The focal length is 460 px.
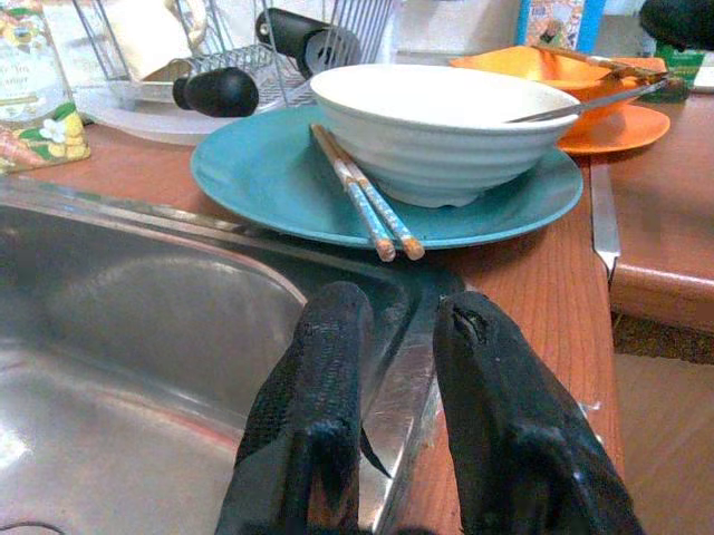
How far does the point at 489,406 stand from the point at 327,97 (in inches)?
8.18

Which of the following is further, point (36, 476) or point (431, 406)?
point (36, 476)

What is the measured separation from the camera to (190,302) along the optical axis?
0.922ft

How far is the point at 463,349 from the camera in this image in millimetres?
78

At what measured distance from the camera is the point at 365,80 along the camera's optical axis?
326mm

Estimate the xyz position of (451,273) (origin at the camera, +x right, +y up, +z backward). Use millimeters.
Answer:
(45, -2, -227)

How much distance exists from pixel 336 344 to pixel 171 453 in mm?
298

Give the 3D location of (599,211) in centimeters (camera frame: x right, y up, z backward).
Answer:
(15.8, 3.9, -29.9)

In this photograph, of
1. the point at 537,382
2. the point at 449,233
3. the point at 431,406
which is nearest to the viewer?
the point at 537,382

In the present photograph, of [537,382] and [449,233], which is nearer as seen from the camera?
[537,382]

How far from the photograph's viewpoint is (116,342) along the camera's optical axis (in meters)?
0.339

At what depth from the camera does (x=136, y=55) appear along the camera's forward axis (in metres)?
0.461

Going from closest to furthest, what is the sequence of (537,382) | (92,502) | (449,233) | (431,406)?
(537,382) → (431,406) → (449,233) → (92,502)

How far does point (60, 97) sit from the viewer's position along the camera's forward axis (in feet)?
1.184

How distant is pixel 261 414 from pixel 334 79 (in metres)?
0.283

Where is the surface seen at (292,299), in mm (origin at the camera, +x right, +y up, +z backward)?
(-34, -15, -224)

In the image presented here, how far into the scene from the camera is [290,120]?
0.345 meters

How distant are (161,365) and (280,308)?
0.153m

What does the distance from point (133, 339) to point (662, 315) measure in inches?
13.70

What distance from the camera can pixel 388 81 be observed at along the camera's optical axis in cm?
33.5

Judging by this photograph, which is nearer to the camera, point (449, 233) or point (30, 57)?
point (449, 233)

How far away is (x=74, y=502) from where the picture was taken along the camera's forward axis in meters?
0.292

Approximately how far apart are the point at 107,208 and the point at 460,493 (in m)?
0.294
